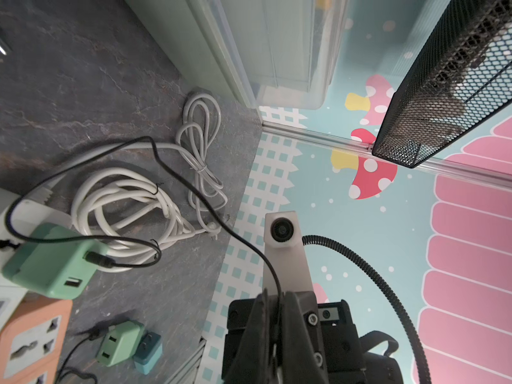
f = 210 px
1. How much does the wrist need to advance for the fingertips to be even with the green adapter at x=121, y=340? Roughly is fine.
That'd be 11cm.
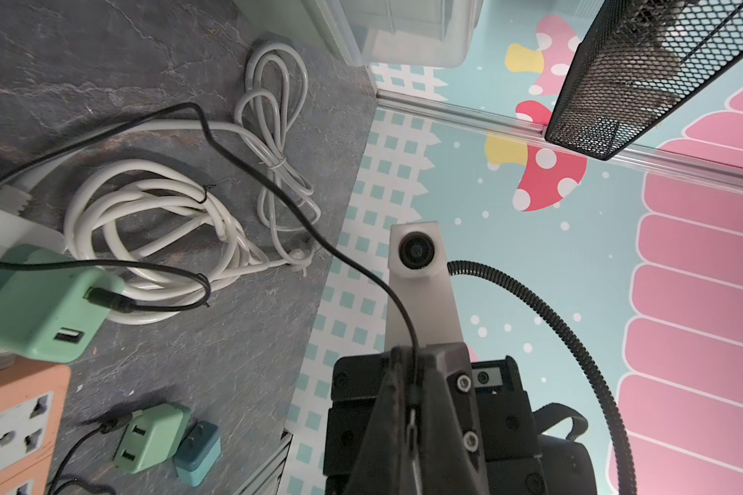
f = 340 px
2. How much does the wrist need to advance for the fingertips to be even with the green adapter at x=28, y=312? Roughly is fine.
That'd be 5cm.
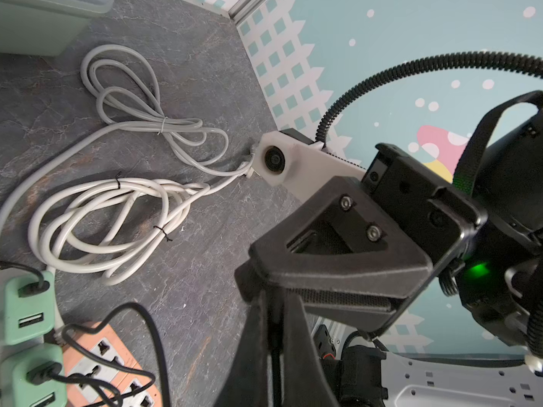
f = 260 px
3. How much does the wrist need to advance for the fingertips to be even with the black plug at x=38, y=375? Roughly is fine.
That'd be 3cm.
